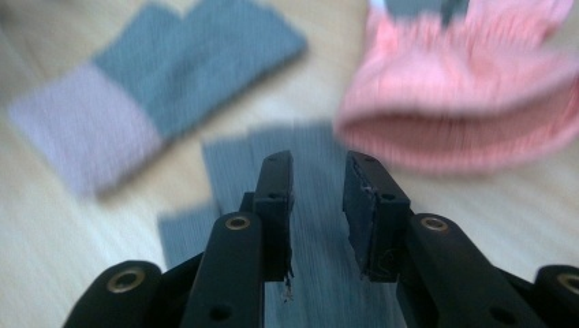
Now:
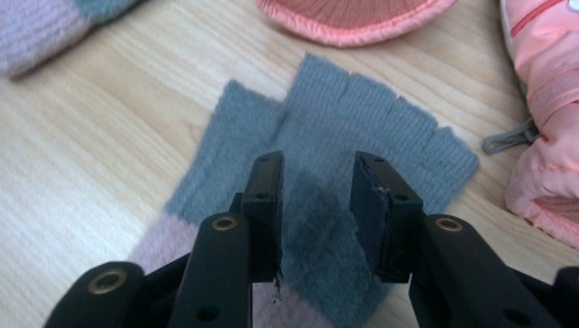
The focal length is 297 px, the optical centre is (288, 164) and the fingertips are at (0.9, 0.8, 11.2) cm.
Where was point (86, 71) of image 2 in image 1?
[161, 187]
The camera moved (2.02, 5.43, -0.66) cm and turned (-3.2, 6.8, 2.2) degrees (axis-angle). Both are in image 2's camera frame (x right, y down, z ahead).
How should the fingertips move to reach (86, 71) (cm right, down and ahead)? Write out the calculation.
Match in image 1: (161, 187)
Lens distortion: small
With the camera's turn undone = (161, 187) rotated by (3.2, -6.8, -2.2) degrees = (118, 177)
Disparity in y = 177 - 71 = 106 px
Pixels from centre = 177 - 164 = 13 px
Depth = (focal length * move down - pixels from centre * move ahead) / disparity = (297 * 5.43 - 13 * (-0.66)) / 106 = (1612.71 - (-8.58)) / 106 = 1621.29 / 106 = 15.3 cm
Right of the camera = (x - centre x) * depth / focal length = (86 - 288) * 15.3 / 297 = -10.4 cm
Down from the camera = (y - centre y) * depth / focal length = (71 - 164) * 15.3 / 297 = -4.8 cm
Offset = (right, down, depth) - fingertips = (-10.4, -4.8, 15.3) - (0.9, 0.8, 11.2) = (-11.3, -5.6, 4.1) cm
Would the fingertips close on that exact spot? no
